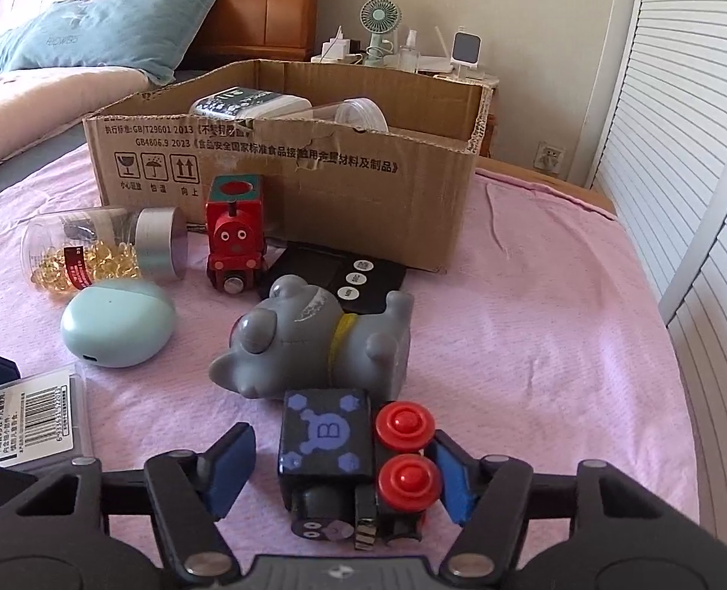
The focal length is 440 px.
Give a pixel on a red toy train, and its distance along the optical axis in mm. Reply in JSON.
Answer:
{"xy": [234, 231], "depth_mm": 205}

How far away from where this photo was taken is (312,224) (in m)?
0.25

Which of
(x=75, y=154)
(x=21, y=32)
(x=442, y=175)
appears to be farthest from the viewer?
(x=21, y=32)

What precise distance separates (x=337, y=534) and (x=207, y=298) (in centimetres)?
14.4

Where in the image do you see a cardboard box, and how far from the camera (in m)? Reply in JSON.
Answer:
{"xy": [290, 162], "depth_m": 0.230}

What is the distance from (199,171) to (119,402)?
0.15 meters

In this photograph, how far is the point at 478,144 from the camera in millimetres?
225

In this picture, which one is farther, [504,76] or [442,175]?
[504,76]

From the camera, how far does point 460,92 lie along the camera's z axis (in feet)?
1.32

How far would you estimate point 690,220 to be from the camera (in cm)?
56.2

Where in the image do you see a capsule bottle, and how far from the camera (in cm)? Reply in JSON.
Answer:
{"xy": [105, 252], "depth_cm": 20.6}

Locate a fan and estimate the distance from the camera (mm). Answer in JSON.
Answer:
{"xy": [380, 25], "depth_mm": 989}

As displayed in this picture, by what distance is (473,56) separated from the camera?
3.086ft

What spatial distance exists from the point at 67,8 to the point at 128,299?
142.1cm

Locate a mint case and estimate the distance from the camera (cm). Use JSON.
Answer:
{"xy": [117, 329], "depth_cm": 17.3}

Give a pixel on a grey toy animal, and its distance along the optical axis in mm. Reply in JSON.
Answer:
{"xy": [314, 341], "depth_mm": 161}

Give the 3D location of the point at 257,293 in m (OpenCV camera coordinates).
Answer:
(-0.055, -0.001, 0.230)

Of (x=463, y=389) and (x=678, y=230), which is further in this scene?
(x=678, y=230)

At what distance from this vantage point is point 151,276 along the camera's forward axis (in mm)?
212

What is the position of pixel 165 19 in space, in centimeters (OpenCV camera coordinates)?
(-48.4, -71.4, 88.9)

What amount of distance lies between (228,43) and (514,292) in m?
1.18

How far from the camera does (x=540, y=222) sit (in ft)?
1.09

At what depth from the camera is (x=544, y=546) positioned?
13.0cm
